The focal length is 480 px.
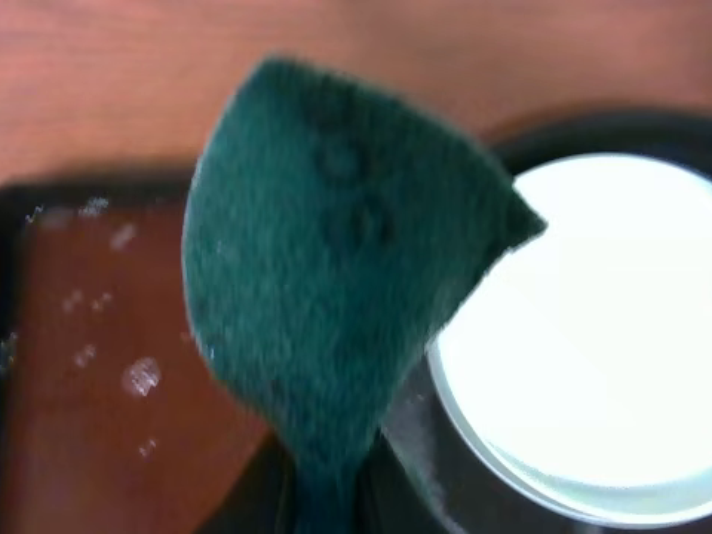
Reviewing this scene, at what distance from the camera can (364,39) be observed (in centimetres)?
31.4

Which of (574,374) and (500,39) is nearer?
(574,374)

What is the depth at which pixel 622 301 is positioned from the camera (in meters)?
0.27

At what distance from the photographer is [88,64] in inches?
12.57

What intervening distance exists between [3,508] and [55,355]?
8.8cm

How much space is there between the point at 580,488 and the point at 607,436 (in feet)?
0.10

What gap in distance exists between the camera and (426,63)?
30.9 centimetres

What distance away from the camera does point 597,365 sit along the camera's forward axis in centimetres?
26.7

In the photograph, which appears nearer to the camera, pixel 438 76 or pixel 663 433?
pixel 663 433

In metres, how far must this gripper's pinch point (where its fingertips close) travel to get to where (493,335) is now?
0.19

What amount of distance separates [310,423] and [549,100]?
29.1cm

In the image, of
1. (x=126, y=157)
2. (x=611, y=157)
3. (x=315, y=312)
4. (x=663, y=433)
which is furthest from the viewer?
(x=126, y=157)

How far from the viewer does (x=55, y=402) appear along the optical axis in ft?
0.89

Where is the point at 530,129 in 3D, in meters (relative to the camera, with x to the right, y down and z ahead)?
(0.104, -0.082, 0.295)

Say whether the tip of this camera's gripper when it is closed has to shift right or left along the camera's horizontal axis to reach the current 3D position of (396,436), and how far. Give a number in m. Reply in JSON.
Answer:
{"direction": "right", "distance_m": 0.029}

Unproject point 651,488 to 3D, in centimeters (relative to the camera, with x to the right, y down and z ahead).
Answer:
(14.9, 11.2, 25.1)

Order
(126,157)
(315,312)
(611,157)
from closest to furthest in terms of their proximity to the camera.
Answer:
(315,312)
(611,157)
(126,157)

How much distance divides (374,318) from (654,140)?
283 mm

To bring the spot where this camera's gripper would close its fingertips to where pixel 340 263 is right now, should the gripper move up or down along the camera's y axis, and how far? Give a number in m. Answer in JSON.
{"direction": "up", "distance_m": 0.034}

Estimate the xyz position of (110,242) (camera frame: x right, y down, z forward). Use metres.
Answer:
(-0.151, -0.015, 0.286)

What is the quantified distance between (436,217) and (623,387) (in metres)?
0.24

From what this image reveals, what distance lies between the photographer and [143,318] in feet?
0.91

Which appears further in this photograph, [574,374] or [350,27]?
[350,27]

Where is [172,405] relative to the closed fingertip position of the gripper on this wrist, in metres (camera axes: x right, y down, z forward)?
(-0.098, 0.045, 0.173)

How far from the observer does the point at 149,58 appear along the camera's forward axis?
1.043ft

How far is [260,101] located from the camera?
0.08 meters

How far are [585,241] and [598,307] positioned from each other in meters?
0.04
